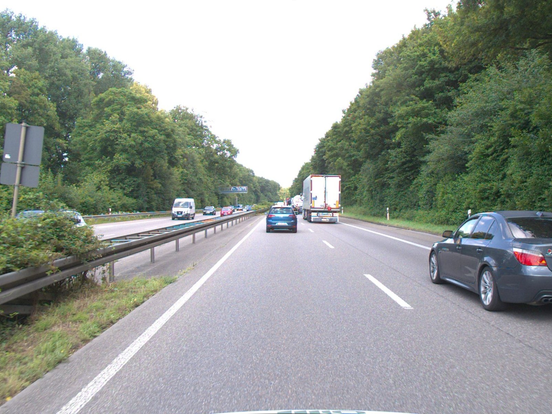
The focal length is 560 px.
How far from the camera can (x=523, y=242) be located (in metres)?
7.50

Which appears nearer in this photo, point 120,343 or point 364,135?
point 120,343

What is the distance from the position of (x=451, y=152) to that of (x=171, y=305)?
29.0 metres

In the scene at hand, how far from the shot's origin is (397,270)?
1298cm

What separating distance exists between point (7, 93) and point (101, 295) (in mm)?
81112

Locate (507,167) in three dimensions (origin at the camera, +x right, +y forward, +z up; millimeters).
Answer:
(12189, 28992, 1958)

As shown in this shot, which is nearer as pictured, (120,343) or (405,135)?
(120,343)

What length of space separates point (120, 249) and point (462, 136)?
28.8 metres

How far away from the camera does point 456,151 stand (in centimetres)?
3399

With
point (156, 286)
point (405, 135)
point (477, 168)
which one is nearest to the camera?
point (156, 286)

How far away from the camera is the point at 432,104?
4514cm

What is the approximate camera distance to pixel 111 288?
10067 mm

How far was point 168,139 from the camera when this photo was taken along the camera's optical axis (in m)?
72.7

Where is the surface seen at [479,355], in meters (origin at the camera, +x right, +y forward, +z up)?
(2.12, 5.75, -1.47)

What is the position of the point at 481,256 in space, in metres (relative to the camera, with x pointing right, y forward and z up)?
(3.22, 8.65, -0.74)

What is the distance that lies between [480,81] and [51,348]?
133 feet

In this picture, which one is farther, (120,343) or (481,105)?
(481,105)

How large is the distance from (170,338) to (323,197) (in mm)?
40671

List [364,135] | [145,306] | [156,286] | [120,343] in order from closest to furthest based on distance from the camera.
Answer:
[120,343], [145,306], [156,286], [364,135]

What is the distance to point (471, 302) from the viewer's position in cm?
868

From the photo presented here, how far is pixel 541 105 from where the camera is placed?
28.0m

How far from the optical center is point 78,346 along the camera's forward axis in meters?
5.95

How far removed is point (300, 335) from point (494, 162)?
85.8 ft
